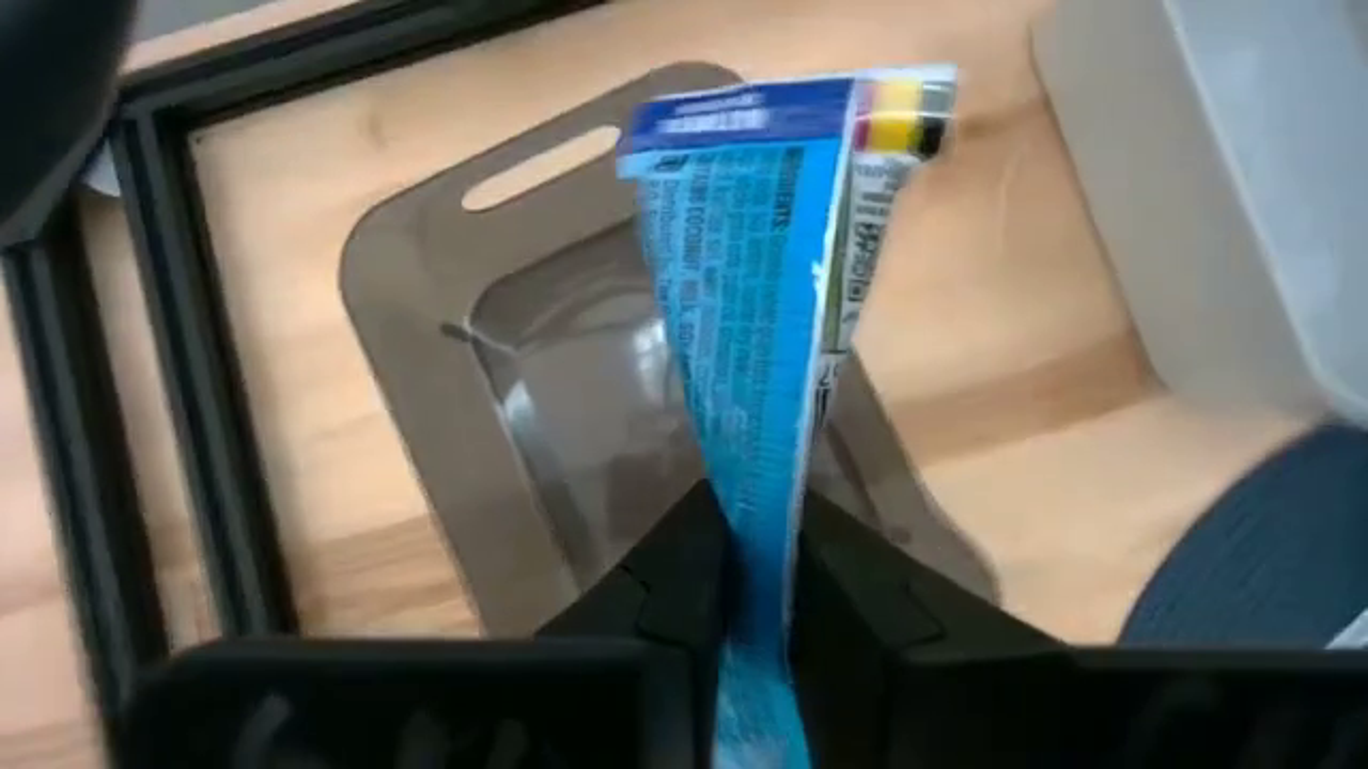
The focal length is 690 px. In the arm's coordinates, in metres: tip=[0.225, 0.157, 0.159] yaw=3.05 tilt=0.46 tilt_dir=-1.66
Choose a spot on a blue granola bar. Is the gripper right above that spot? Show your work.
Blue granola bar: pixel (768, 302)
Where the gripper would land: (716, 485)
Offset right in the image ≈ -0.001 m
Offset up in the image ≈ 0.026 m
Image right, in the arm's axes = (cos(yaw), sin(yaw)) = (cos(3.05), sin(3.05)) = (-0.996, 0.091)
Image up, in the arm's axes = (-sin(yaw), cos(yaw)) = (-0.091, -0.996)
Move = offset right * image right + offset up * image up = -0.001 * (-0.996, 0.091) + 0.026 * (-0.091, -0.996) = (-0.001, -0.026) m
Goal = tip + move = (0.225, 0.157) + (-0.001, -0.026) = (0.224, 0.131) m
Length of the move = sqrt((-0.001)^2 + (-0.026)^2) = 0.026 m
Lined up (within 0.02 m)? 0.026 >= 0.02, so no
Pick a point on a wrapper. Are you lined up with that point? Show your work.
Wrapper: pixel (753, 513)
Where the gripper would land: (716, 485)
Offset right in the image ≈ -0.002 m
Offset up in the image ≈ 0.002 m
Image right, in the arm's axes = (cos(yaw), sin(yaw)) = (cos(3.05), sin(3.05)) = (-0.996, 0.091)
Image up, in the arm's axes = (-sin(yaw), cos(yaw)) = (-0.091, -0.996)
Move = offset right * image right + offset up * image up = -0.002 * (-0.996, 0.091) + 0.002 * (-0.091, -0.996) = (0.002, -0.002) m
Goal = tip + move = (0.225, 0.157) + (0.002, -0.002) = (0.227, 0.155) m
Length of the move = sqrt(0.002^2 + (-0.002)^2) = 0.003 m
Lined up (within 0.02 m)? 0.003 < 0.02, so yes
